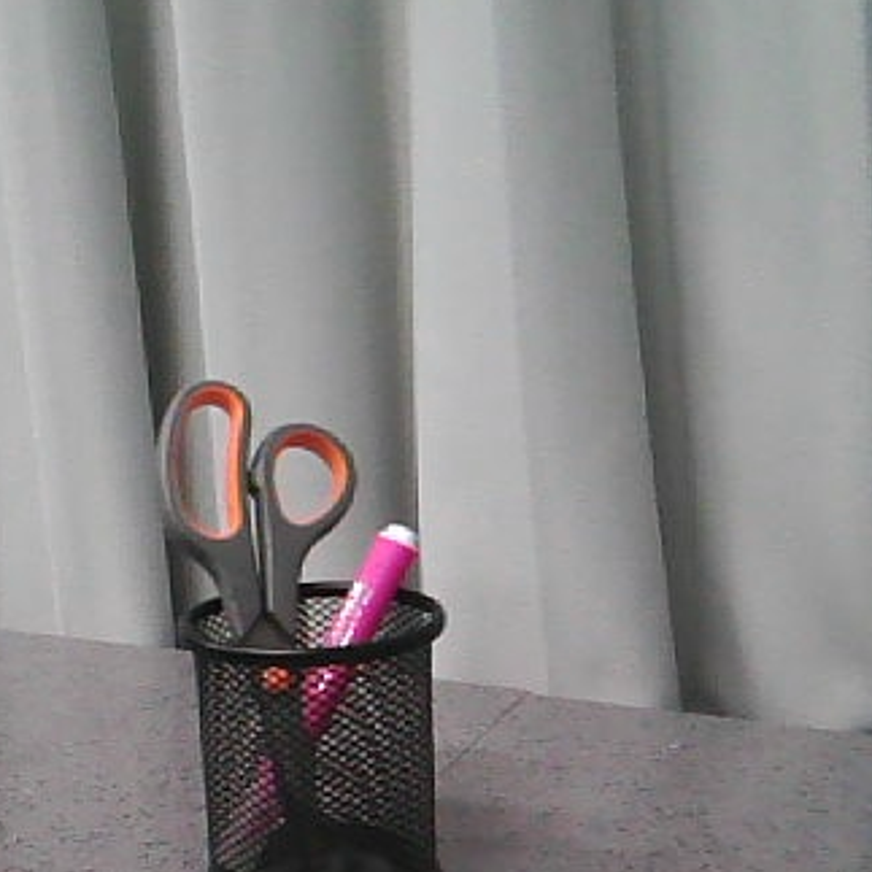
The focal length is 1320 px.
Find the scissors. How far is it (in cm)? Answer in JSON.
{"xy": [252, 549], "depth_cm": 46.7}
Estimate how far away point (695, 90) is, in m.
0.597
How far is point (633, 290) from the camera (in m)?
0.614
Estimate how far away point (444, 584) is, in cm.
67.8
